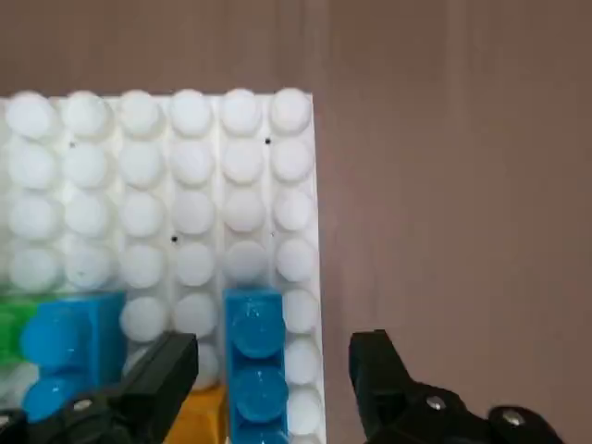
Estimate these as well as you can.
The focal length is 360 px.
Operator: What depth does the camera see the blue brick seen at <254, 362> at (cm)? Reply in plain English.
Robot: Roughly 18.2 centimetres.
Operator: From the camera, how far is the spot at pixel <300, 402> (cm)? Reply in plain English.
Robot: I'd estimate 22.0 centimetres.
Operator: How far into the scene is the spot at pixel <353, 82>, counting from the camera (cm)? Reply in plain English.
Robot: Maybe 26.4 centimetres.
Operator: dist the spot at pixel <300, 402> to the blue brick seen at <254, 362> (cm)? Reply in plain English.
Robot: Close to 6.0 centimetres.
